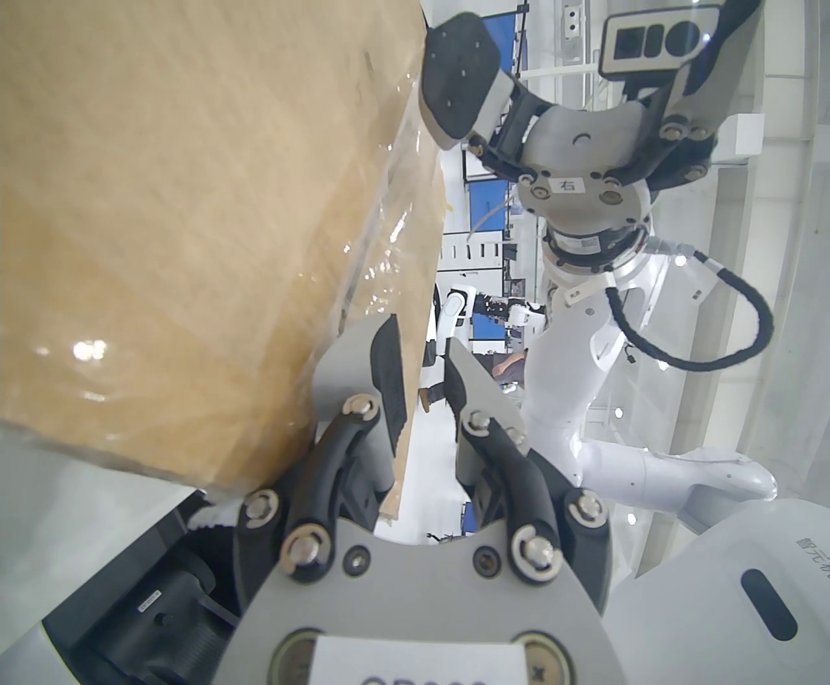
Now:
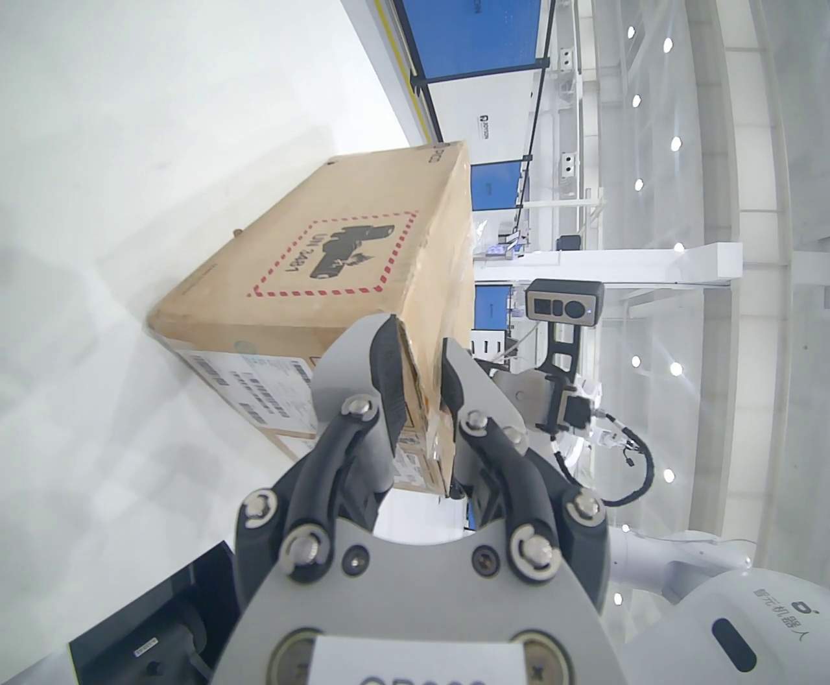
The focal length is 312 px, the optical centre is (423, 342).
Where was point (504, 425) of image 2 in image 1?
on the gripper
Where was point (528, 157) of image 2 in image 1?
[523, 7]
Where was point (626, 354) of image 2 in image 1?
hidden
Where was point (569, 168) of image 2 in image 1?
[574, 26]
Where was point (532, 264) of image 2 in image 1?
hidden
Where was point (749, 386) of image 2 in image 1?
[754, 273]
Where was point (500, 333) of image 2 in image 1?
[498, 234]
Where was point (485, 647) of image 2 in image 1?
on the gripper
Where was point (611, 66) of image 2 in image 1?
out of view
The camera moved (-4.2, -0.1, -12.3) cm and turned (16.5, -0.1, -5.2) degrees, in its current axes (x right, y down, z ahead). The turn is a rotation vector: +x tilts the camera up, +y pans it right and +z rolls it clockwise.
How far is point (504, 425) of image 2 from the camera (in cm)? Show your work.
Match in image 1: it moves with the camera, so can't triangulate
Depth ≈ 9.1 cm
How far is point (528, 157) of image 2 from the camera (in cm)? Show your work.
Match in image 1: (523, 7)
Lens distortion: too large to triangulate
Depth ≈ 346.3 cm
